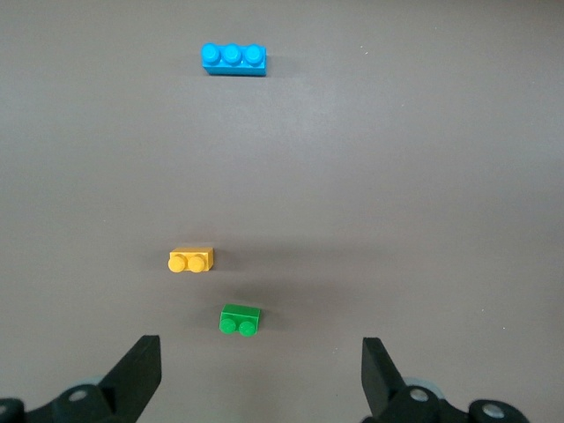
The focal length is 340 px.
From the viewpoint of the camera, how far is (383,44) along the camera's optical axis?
539mm

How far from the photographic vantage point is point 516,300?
59.8 cm

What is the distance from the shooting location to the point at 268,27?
53.5 cm

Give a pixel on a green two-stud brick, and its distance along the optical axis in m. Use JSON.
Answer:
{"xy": [239, 319], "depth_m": 0.554}

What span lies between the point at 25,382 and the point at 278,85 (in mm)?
695

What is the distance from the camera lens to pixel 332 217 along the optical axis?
22.75 inches

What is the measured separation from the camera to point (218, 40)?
538mm

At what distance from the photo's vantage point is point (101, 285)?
0.59 m

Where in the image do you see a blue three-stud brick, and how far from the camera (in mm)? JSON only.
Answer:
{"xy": [233, 59], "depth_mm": 491}

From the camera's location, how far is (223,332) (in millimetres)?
547

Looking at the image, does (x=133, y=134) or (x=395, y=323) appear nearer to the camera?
(x=133, y=134)

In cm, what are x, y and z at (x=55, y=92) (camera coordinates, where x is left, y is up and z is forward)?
(37.0, 20.0, 54.8)

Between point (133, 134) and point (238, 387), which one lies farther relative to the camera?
point (238, 387)

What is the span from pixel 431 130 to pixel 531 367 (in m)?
0.47

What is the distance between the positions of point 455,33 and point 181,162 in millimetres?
486

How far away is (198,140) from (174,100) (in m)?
0.07

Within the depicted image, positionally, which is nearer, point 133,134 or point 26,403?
point 133,134

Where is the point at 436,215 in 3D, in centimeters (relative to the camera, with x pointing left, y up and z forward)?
(-25.8, 0.0, 57.8)

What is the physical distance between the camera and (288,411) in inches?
24.72
